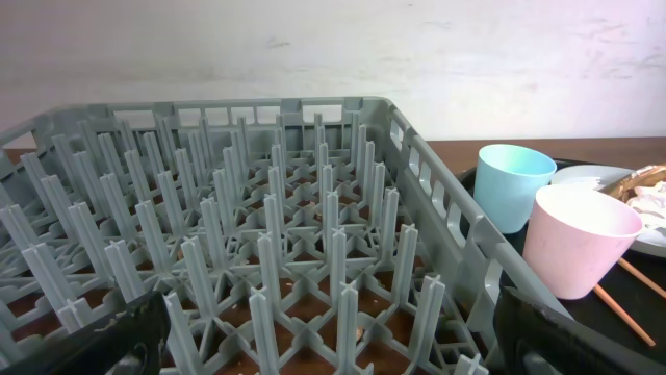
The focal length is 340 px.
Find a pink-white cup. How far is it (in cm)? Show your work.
Position in the image: (577, 246)
Opposite edges: (535, 202), (611, 267)
Size in pixels = sqrt((611 - 535)**2 + (267 - 202)**2) = 100 px
Actual size ~ 8.2 cm
Depth = focal length * actual size / size in pixels = 340 * 8.2 / 100 = 27.9 cm
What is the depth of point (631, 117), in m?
0.64
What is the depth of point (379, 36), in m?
0.55
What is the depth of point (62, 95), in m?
0.56
